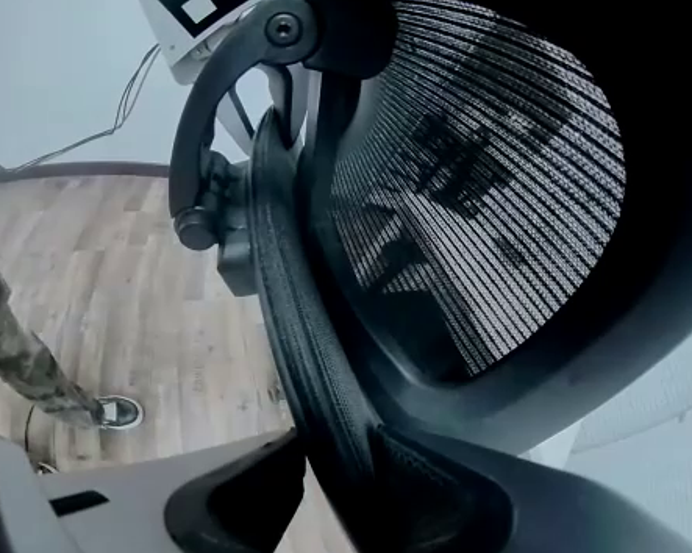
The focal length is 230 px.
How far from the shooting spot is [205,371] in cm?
78.4

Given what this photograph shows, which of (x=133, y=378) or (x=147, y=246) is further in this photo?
(x=147, y=246)

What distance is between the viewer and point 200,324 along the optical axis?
2.913 ft

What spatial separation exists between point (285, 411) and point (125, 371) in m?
0.641

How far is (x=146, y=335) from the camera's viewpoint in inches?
29.25

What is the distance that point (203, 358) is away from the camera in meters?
0.809

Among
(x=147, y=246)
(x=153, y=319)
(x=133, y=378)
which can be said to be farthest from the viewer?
(x=147, y=246)

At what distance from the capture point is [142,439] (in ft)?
1.716

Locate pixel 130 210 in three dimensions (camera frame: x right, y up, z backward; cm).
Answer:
(-120.3, 41.4, -104.5)

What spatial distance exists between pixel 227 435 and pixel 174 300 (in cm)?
61.0

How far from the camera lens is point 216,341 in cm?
87.8

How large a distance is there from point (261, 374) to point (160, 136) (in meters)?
1.646

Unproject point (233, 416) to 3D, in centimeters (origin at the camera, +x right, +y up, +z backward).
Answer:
(-42.0, -51.1, -72.9)

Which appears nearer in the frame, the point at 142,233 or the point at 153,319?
the point at 153,319

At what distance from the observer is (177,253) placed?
3.388ft

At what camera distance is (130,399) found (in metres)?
0.580

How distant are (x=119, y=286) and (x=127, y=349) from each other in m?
0.307

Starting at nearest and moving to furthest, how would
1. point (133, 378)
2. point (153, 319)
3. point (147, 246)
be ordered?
point (133, 378) < point (153, 319) < point (147, 246)

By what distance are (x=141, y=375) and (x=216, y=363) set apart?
0.965 feet

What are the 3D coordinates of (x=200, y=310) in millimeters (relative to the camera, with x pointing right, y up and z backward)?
(-636, -134, -925)

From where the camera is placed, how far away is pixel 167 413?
0.621 metres

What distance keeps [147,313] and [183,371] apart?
0.992 feet
